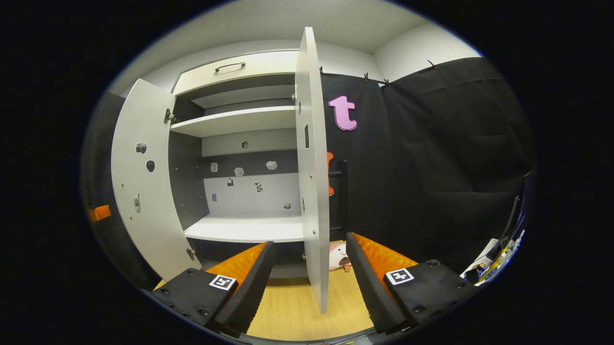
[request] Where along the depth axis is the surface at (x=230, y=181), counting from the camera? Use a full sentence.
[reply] The camera's distance to the surface at (x=230, y=181) comes out to 26.0 cm.
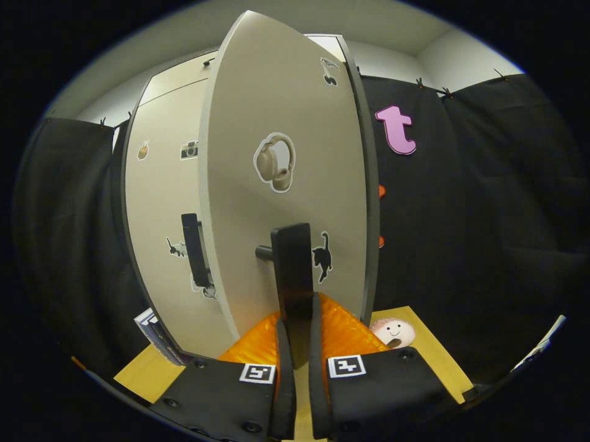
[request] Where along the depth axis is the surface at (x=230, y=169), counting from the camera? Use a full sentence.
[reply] The camera's distance to the surface at (x=230, y=169) comes out to 8.2 cm.
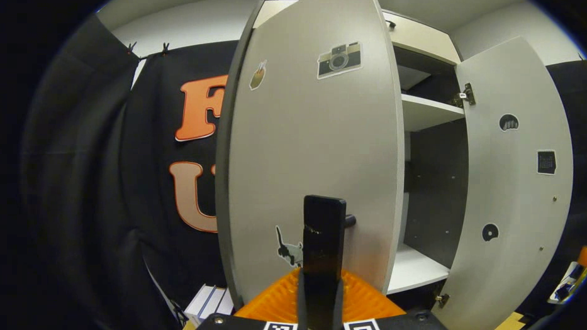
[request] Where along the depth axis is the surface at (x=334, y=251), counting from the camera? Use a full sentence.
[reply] The camera's distance to the surface at (x=334, y=251) comes out to 10.3 cm.
